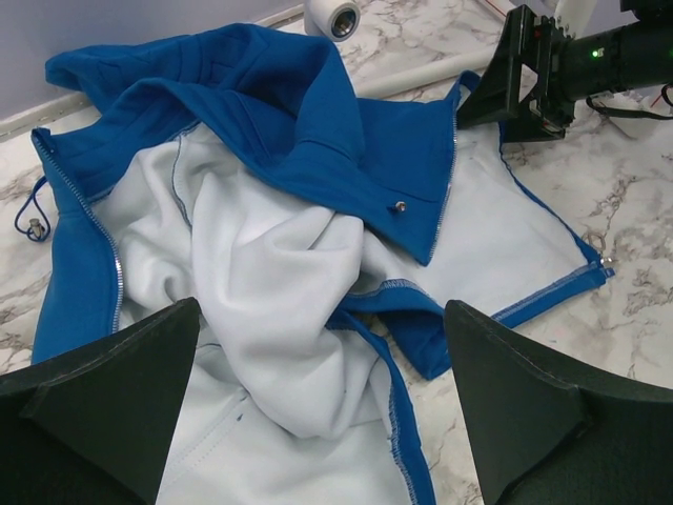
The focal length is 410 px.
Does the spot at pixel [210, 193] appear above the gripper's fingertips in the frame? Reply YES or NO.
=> YES.
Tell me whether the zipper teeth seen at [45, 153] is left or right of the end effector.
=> Left.
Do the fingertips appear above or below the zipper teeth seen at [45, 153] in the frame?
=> Below.
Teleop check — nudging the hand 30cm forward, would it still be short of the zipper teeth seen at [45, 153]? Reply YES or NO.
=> NO.
